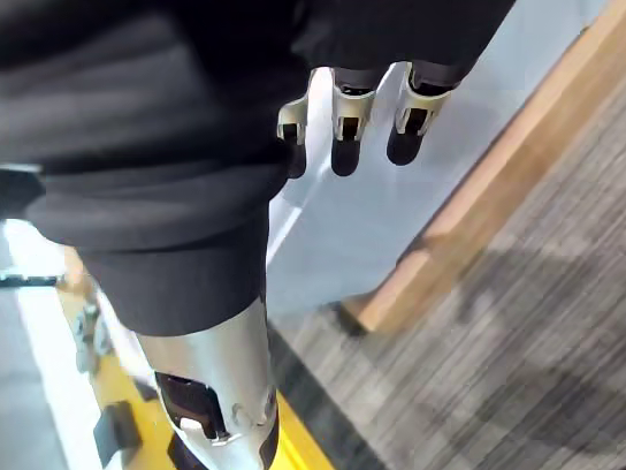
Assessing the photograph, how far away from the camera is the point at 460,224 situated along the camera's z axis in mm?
514

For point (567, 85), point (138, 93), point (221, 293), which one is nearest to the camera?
point (138, 93)

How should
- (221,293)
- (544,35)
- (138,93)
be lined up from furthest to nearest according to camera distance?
(544,35)
(221,293)
(138,93)

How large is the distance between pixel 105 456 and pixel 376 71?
954 millimetres

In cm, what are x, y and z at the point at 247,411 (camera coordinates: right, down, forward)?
(-1.6, 4.5, 8.6)

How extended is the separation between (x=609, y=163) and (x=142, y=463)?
102.2 centimetres

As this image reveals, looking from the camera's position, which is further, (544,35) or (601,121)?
(601,121)

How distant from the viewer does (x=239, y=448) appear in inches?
3.47

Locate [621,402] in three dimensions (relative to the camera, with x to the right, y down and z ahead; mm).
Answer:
(420, 228, 476)

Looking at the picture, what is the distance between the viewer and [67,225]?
0.179ft

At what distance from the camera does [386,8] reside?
0.06 meters

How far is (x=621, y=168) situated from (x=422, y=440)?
52.9 cm

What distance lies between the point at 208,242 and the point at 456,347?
63.6 cm

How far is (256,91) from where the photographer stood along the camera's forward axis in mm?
52

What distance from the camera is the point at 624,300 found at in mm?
491

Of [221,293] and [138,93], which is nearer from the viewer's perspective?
[138,93]

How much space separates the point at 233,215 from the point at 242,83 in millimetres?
21

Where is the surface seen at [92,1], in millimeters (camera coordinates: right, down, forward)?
(-24, -25, 37)

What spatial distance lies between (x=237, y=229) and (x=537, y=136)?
57.7cm

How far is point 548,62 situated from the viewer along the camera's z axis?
0.41m

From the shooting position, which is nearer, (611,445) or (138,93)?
(138,93)

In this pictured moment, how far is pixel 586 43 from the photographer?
43.9 cm

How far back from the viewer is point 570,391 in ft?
1.68
